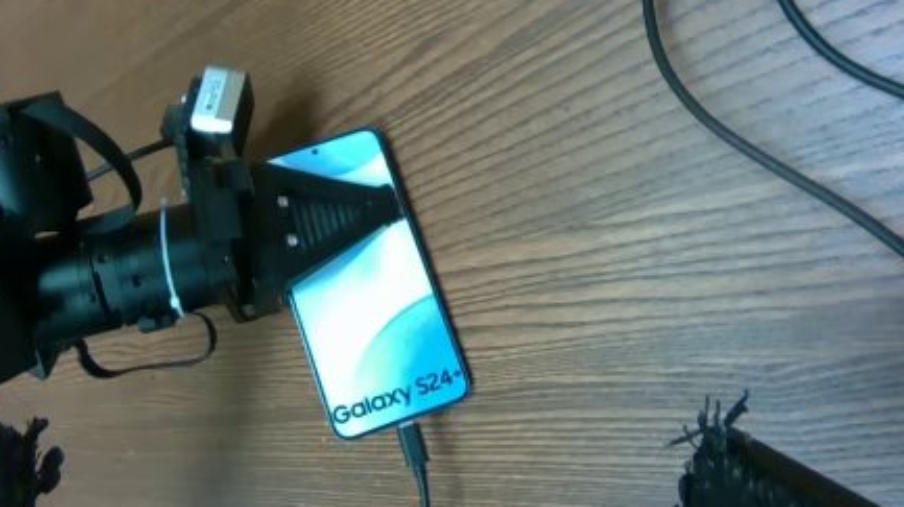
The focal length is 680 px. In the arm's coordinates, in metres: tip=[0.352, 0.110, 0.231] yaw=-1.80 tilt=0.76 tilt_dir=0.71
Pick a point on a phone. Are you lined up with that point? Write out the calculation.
Phone: pixel (368, 307)
Spot straight below the gripper: (715, 290)
Offset right in the picture ≈ -0.169 m
Offset up in the picture ≈ -0.022 m
Picture right, in the arm's axes = (cos(yaw), sin(yaw)) = (cos(-1.80), sin(-1.80)) = (-0.227, -0.974)
Picture up, in the arm's axes = (-sin(yaw), cos(yaw)) = (0.974, -0.227)
Move = offset right × picture right + offset up × picture up = -0.169 × (-0.227, -0.974) + (-0.022) × (0.974, -0.227) = (0.017, 0.170) m
Target = tip + move = (0.352, 0.110) + (0.017, 0.170) = (0.369, 0.280) m
Length of the move = √(0.017² + 0.170²) = 0.171 m
Lined up (within 0.02 m)? 0.171 ≥ 0.02, so no
